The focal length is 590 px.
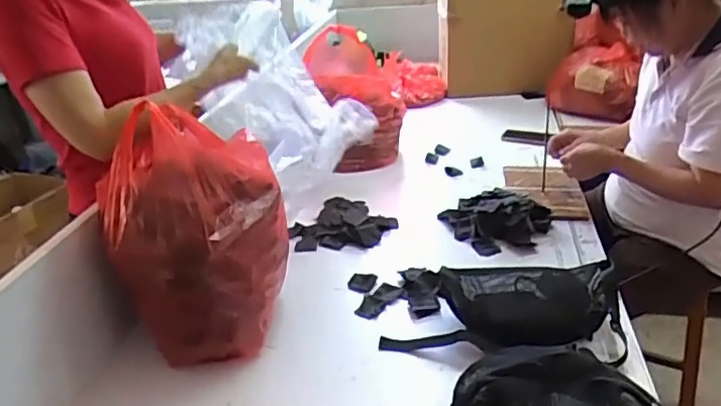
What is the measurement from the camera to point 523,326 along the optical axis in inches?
38.86

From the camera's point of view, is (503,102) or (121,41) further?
(503,102)

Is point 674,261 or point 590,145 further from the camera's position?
point 590,145

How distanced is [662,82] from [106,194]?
44.11 inches

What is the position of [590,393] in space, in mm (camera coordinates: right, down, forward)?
(314, 260, 801)

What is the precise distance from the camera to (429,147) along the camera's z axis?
1.767 m

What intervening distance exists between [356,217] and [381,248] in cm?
10.1

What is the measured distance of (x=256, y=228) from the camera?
39.06 inches

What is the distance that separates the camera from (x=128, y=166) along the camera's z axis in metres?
0.879

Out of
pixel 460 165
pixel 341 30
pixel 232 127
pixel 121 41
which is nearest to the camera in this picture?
pixel 121 41

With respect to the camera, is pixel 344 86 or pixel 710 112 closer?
pixel 710 112

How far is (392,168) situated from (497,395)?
3.154 ft

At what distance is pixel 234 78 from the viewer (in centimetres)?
110.9

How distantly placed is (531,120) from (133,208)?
5.006ft

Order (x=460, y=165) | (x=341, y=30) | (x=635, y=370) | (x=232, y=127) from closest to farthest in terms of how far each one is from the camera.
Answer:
(x=635, y=370) < (x=232, y=127) < (x=341, y=30) < (x=460, y=165)

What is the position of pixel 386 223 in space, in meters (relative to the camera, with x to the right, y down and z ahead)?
(0.061, 0.049, 1.379)

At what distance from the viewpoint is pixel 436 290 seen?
1.104 metres

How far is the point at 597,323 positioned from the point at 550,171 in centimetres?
63.0

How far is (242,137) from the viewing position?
971 mm

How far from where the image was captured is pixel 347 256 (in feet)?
4.189

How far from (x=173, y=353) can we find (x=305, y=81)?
661 millimetres

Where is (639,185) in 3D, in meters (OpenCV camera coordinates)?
(0.593, -0.038, 1.243)

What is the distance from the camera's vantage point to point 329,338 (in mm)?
1024
